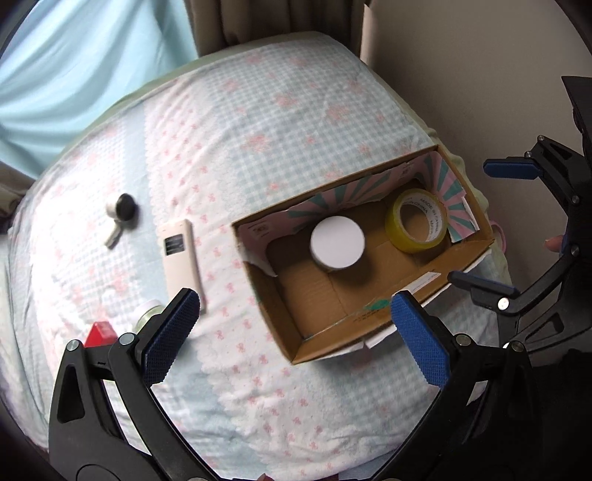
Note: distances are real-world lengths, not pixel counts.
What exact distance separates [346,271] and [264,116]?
328 millimetres

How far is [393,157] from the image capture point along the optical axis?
380 millimetres

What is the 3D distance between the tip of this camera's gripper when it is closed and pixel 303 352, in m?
0.14

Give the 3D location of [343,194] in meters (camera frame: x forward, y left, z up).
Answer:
(0.296, -0.061, 0.041)

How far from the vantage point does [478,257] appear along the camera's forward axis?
0.23 m

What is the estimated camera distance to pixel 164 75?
0.49m

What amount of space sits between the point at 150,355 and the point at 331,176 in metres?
0.36

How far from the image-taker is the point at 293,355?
0.22m

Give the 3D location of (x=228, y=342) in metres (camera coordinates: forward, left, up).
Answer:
(0.305, 0.105, -0.178)

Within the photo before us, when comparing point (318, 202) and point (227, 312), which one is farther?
point (227, 312)

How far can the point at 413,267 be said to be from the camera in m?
0.33

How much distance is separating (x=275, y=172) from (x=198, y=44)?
572 millimetres

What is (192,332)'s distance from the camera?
0.31 m

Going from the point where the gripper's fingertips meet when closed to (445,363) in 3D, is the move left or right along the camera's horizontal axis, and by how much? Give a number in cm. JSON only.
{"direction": "right", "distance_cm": 5.3}

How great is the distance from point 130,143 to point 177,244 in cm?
32.2

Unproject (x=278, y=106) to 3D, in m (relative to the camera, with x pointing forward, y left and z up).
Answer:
(0.422, 0.037, 0.245)

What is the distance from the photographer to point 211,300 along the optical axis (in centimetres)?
32.5

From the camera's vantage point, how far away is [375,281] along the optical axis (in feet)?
1.06

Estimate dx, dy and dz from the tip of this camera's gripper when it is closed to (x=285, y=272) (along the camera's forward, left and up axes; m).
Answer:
(0.198, 0.016, -0.034)

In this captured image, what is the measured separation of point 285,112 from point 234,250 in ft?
0.93

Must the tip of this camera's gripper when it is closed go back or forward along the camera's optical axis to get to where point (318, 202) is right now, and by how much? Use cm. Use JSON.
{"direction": "forward", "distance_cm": 15.9}

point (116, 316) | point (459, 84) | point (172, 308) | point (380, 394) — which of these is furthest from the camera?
point (459, 84)

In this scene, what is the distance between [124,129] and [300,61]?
1.604ft

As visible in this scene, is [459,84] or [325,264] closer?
[325,264]

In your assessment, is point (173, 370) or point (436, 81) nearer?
point (173, 370)

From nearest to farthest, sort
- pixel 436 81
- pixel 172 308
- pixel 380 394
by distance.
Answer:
pixel 172 308, pixel 380 394, pixel 436 81

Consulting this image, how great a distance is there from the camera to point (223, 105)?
17.00 inches
